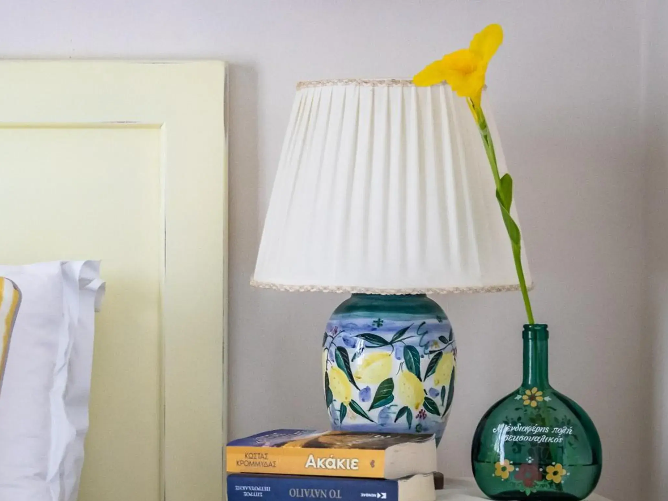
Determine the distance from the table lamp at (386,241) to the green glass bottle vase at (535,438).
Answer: 0.27 meters.
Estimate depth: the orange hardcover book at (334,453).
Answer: 1.50 meters.
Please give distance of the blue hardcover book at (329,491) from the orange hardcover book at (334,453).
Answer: 0.04 meters.
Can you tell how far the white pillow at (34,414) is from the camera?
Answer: 1.62 meters.
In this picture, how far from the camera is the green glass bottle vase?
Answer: 1.52 meters.
